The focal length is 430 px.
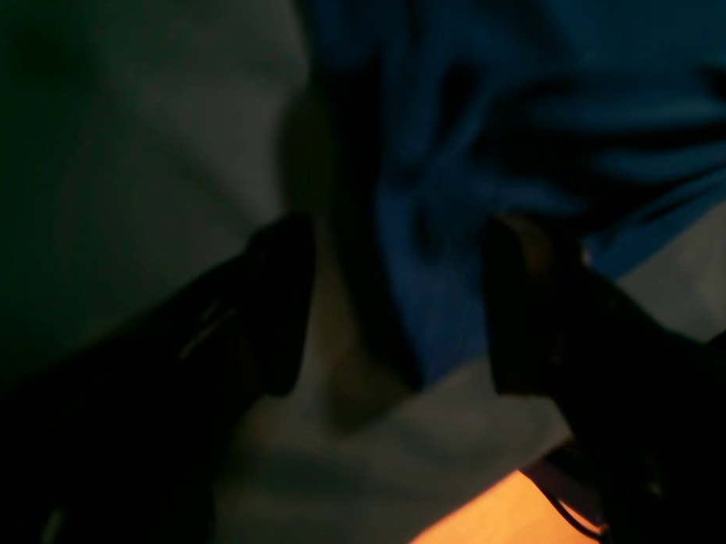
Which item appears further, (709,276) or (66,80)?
(709,276)

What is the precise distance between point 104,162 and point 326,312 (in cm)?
7.3

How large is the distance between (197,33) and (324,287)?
0.262ft

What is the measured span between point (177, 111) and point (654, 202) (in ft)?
0.719

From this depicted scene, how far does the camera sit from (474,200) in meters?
0.163

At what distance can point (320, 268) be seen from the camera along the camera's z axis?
0.141 meters

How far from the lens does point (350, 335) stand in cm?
14.7

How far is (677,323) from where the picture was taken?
0.228 meters

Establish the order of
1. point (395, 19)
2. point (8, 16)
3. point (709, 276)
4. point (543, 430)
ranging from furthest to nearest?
point (709, 276) → point (543, 430) → point (395, 19) → point (8, 16)

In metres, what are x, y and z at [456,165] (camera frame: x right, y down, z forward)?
(0.035, -0.040, 0.158)

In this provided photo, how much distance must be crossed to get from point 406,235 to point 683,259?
7.23 inches

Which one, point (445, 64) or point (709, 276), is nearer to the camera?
point (445, 64)

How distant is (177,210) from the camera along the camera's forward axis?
4.84 inches

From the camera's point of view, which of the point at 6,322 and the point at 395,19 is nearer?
the point at 6,322

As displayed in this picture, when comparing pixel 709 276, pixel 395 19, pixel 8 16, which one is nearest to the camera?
pixel 8 16

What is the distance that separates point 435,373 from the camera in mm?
162

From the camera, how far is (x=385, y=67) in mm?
145

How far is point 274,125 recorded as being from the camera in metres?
0.132

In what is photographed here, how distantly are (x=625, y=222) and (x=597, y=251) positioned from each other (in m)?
0.025

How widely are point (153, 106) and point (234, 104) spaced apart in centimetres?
2.1

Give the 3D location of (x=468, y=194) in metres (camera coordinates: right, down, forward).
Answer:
(0.041, -0.030, 0.162)

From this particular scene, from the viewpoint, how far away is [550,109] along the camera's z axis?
17.6cm

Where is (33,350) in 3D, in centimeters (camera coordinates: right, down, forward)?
(-8.0, 1.9, 11.3)
